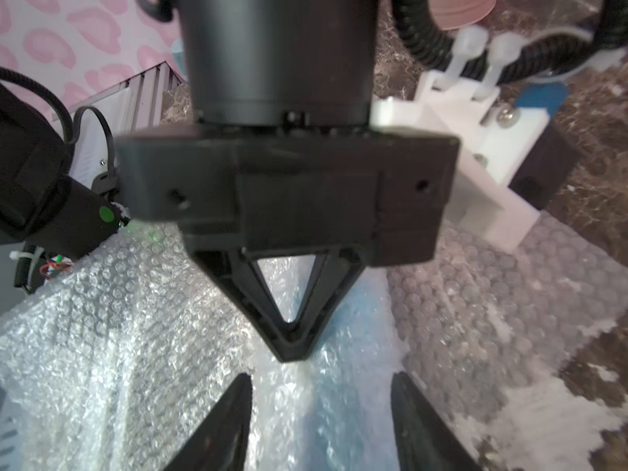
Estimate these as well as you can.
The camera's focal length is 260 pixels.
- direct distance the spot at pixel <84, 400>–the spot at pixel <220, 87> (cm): 28
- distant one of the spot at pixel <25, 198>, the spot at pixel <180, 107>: spot at pixel <180, 107>
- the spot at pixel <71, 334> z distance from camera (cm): 24
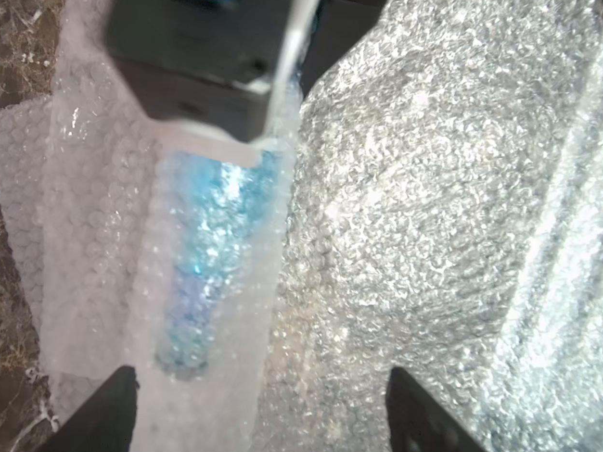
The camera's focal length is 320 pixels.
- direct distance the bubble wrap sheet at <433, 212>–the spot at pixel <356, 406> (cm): 13
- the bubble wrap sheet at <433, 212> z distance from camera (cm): 22
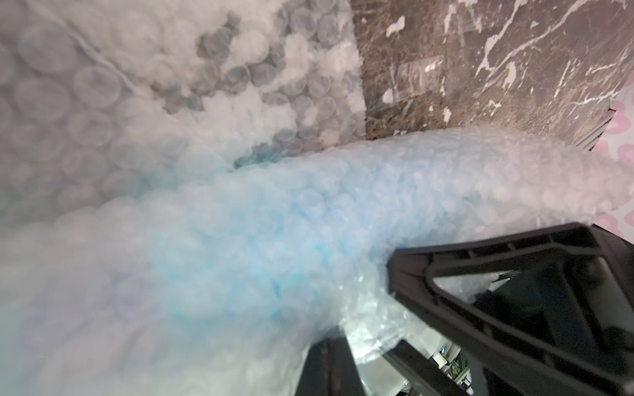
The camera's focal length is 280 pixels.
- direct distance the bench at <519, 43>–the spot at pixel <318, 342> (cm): 22
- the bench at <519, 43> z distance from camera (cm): 18
